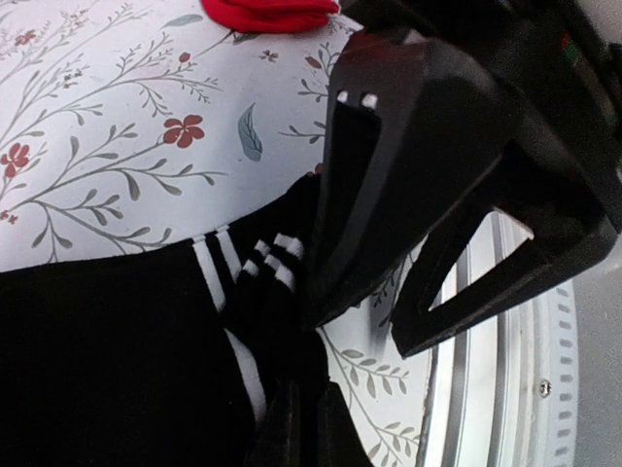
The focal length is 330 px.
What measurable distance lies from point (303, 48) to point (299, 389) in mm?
173

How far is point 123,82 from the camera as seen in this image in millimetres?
124

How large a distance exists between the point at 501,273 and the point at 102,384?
12.4cm

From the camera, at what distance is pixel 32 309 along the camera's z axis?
81 mm

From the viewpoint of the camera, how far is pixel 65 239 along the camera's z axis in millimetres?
93

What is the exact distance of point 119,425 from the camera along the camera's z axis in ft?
0.26

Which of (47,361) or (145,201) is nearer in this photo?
(47,361)

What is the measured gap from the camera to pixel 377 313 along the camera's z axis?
0.12 meters

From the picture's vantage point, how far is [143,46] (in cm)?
13.6

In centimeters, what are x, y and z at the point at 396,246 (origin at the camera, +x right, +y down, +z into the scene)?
(1.8, 0.4, 6.5)

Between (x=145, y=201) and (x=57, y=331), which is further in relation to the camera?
(x=145, y=201)

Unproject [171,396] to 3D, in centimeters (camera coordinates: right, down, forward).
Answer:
(-4.2, 5.1, 8.7)

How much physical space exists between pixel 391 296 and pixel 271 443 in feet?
0.26

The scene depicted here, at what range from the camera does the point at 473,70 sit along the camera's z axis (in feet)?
0.14

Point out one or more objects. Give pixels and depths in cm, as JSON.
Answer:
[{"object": "cuff", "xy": [147, 341], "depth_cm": 9.2}]

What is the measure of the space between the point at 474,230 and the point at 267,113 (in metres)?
0.10

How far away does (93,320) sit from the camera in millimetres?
88

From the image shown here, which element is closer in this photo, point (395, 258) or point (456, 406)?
point (395, 258)
